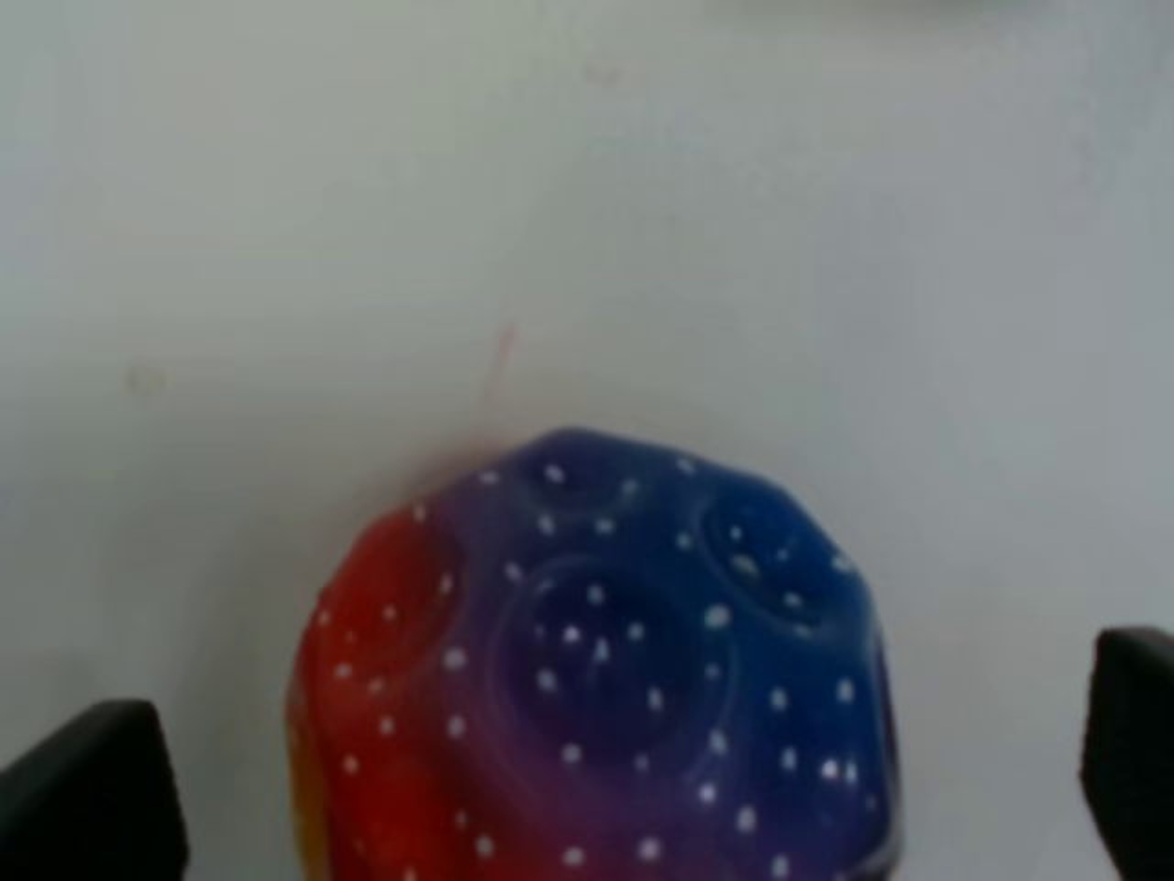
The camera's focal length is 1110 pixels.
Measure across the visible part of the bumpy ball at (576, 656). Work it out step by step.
True span: about 5.9 cm
Edges: (298, 656), (881, 656)
Span in pixels = 881 - 298 = 583 px
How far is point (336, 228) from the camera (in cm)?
14.0
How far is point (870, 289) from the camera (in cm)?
14.5
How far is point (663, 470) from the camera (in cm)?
11.6
